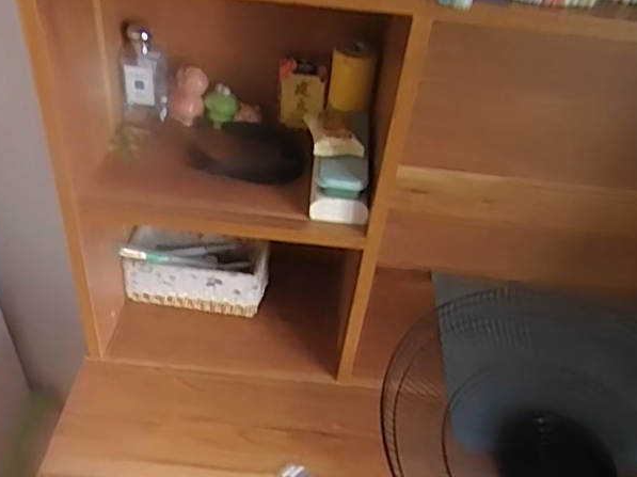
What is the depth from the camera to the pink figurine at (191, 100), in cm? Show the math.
Edges: (194, 66), (183, 125)
Actual span parallel to the image plane ≈ 7.3 cm
Span in the image = √((194 - 183)² + (125 - 66)²) = 60 px
Focal length ≈ 620 px
Distance = focal length · actual span / span in the image = 620 · 7.3 / 60 = 75.4 cm
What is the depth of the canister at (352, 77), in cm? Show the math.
Edges: (357, 42), (349, 113)
Actual span parallel to the image plane ≈ 8.0 cm
Span in the image = √((357 - 349)² + (113 - 42)²) = 71 px
Distance = focal length · actual span / span in the image = 620 · 8.0 / 71 = 69.9 cm
